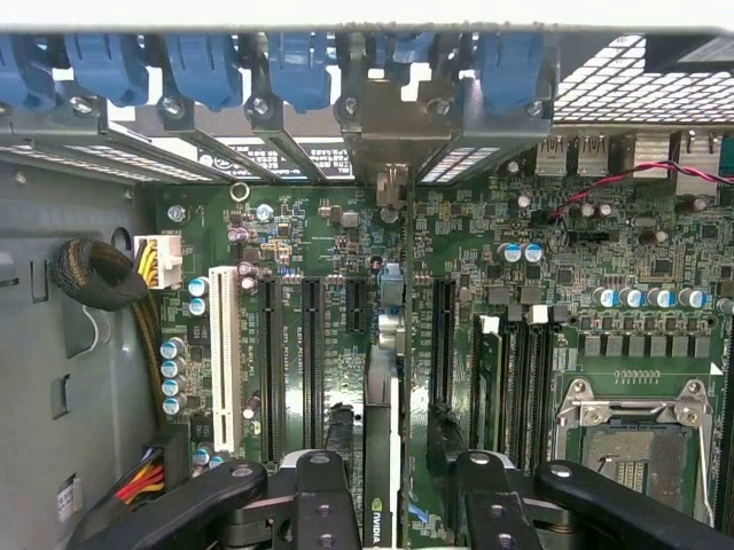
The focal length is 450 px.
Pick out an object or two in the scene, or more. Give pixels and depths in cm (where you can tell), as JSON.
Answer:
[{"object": "CPU socket", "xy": [637, 440], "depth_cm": 21.9}, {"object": "gpu", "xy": [379, 474]}, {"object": "green motherboard", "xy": [311, 241], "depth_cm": 21.3}]

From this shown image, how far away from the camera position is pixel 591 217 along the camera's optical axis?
204 mm

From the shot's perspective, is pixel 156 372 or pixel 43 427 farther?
pixel 156 372

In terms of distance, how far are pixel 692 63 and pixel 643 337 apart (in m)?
0.168

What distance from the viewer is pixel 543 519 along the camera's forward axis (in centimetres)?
9.2

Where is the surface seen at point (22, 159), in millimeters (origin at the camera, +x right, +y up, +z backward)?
(-103, 36, -133)

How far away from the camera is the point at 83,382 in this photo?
0.173 m

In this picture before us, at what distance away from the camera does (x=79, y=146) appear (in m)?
0.113

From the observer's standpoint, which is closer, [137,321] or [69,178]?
[69,178]

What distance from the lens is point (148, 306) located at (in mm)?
212

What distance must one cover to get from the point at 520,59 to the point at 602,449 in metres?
0.203

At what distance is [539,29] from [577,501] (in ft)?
0.283

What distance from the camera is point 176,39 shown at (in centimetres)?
8.6

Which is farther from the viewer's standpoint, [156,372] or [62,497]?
[156,372]

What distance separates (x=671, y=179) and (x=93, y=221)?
233 mm

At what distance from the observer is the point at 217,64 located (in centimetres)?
8.7

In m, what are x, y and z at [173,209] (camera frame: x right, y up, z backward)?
(-0.090, 0.033, -0.212)

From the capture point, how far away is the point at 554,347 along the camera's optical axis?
21.6 cm
